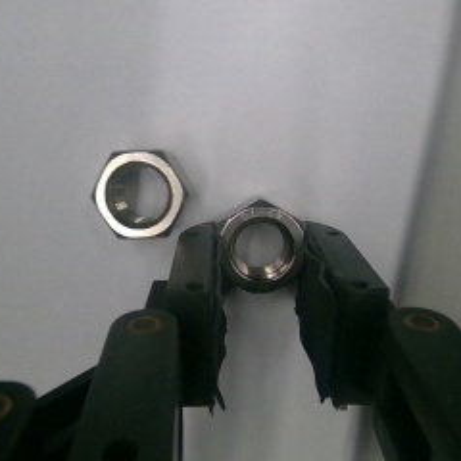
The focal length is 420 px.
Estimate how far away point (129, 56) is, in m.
0.103
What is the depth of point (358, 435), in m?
0.117
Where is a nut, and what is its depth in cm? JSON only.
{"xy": [133, 223], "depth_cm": 10.3}
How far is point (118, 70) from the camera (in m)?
0.104
